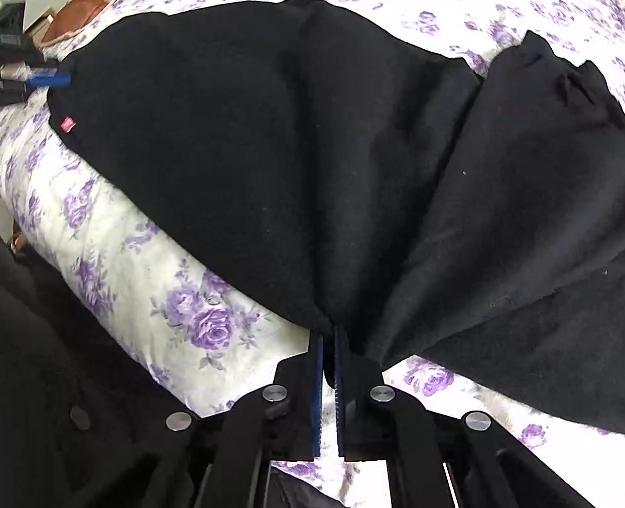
Query: The floral bed @ [125, 243] vs point [265, 6], which is nearer the lens? Answer in a sentence.
Result: The floral bed @ [125, 243] is closest.
Query: From the camera's point of view, is the black pants @ [327, 139] more than 80 millimetres away? Reply YES or NO.
Result: YES
Query: So how far is point [203, 158] from the floral bed @ [125, 243]? Tell me briefly.
Result: 69 millimetres
Query: what is distance of point [551, 363] to the camera
Tell me briefly.
Result: Estimated at 97 millimetres.
Query: Which one is closer up, point [457, 95] or point [312, 38]? Answer in a sentence.
Result: It's point [457, 95].
